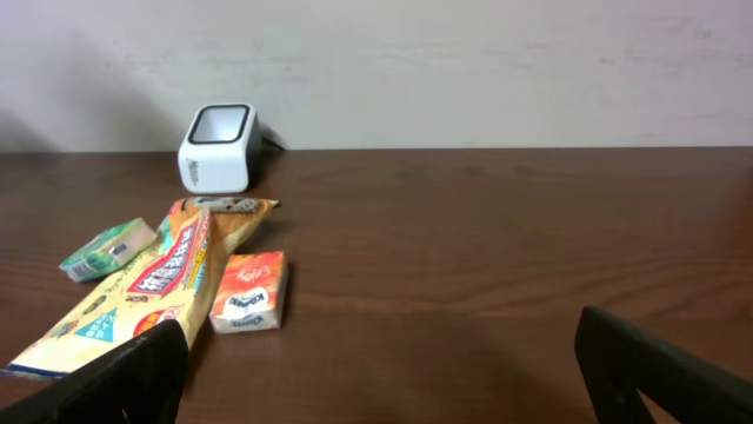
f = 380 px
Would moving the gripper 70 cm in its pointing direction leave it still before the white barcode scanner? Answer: nope
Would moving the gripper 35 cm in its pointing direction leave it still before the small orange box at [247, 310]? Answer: nope
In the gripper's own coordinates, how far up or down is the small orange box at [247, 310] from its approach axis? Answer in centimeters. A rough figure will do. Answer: down: 12
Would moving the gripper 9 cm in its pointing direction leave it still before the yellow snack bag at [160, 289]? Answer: yep
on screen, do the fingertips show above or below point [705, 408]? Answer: above
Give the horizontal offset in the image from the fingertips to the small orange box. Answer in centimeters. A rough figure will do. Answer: left: 10
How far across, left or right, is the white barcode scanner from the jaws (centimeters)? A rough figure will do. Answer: left: 19
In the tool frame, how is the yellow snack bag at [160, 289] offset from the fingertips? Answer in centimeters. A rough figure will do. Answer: left: 17, down: 11, forward: 17
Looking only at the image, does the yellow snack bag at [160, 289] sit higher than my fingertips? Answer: yep
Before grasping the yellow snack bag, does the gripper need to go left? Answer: yep
